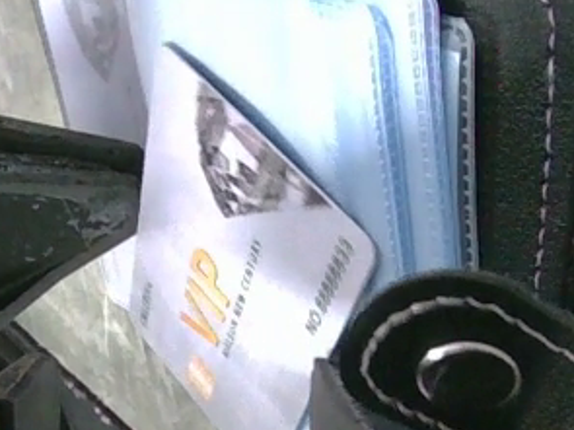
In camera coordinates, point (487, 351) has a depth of 10.4 centimetres.
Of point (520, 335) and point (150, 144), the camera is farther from point (150, 144).
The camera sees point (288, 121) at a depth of 12.9 centimetres.
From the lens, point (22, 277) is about 18.4 centimetres away.
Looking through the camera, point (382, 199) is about 11.9 centimetres away.
